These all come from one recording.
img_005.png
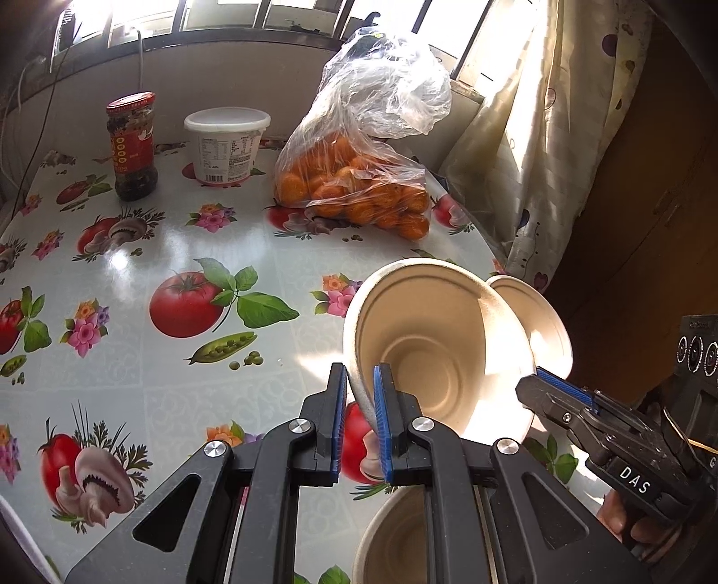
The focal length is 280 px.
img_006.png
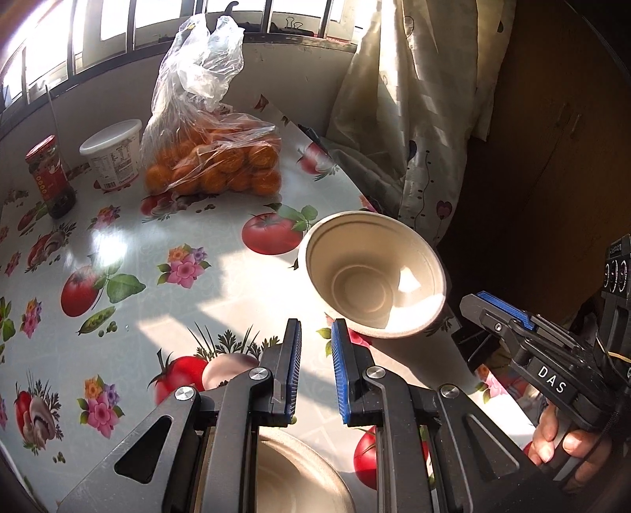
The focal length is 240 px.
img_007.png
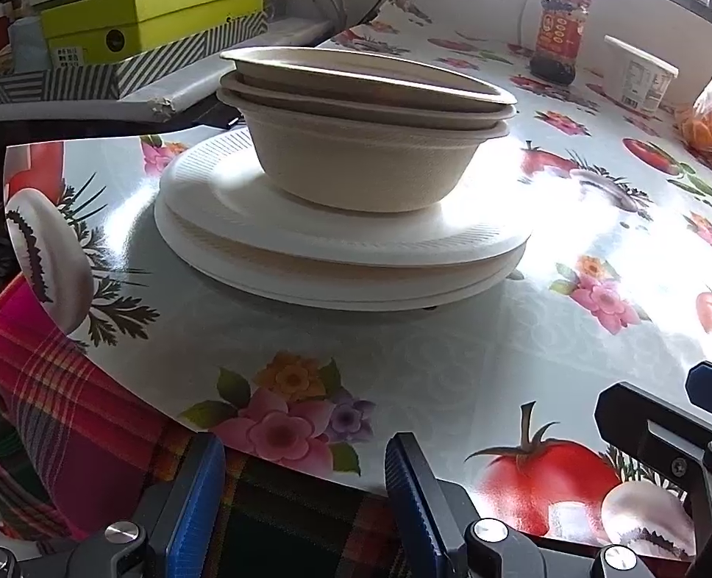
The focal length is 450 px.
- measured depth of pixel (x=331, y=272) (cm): 14.7
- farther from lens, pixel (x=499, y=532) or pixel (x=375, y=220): pixel (x=375, y=220)
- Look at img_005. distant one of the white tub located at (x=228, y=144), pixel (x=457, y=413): white tub located at (x=228, y=144)
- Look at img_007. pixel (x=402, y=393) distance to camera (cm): 15.4
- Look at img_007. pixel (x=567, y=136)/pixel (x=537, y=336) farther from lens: pixel (x=567, y=136)
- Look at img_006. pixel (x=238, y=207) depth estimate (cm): 29.0
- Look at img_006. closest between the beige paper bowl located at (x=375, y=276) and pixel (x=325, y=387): pixel (x=325, y=387)
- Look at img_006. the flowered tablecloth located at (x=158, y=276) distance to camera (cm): 21.2
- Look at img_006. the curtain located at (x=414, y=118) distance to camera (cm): 38.2
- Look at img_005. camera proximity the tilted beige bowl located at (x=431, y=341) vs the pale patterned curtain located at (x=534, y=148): tilted beige bowl
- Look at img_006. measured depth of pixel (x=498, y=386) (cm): 18.2
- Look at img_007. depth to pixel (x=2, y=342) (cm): 15.1
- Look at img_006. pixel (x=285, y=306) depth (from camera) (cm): 21.8
